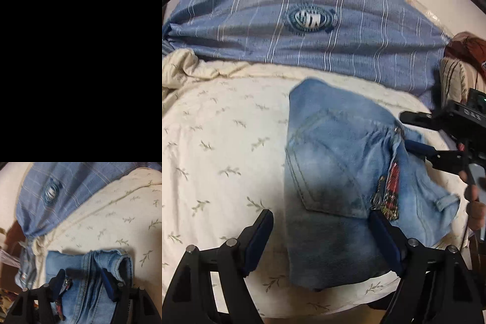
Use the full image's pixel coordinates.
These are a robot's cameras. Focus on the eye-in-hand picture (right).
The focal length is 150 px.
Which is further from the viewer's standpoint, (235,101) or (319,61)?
(319,61)

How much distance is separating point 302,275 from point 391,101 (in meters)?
0.418

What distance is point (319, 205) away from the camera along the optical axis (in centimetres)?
11.4

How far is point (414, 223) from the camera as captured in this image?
0.117 meters

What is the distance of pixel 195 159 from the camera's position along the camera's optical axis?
138mm

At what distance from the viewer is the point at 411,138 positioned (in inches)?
8.19

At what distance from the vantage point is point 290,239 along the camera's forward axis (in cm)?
10.3

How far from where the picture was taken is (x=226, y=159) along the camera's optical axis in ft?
0.498

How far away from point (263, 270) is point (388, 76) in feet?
1.821

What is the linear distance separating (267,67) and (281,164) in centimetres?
29.7

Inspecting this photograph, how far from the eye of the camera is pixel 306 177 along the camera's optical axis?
123 mm

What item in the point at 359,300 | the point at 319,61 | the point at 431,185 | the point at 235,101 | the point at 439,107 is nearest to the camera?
the point at 359,300

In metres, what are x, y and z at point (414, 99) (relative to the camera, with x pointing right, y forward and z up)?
(0.307, 0.421, 0.213)

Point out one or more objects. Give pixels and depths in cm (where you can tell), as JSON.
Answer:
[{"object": "cream leaf-print bedsheet", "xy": [203, 154], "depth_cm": 14.5}, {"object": "blue plaid pillow", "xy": [321, 45], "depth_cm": 33.5}, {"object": "striped cushion", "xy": [455, 75]}]

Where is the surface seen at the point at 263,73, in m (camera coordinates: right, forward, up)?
(-0.138, 0.294, 0.210)

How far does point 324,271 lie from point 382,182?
0.291ft

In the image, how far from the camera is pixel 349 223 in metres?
0.110

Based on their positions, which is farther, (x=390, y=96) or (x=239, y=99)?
(x=390, y=96)
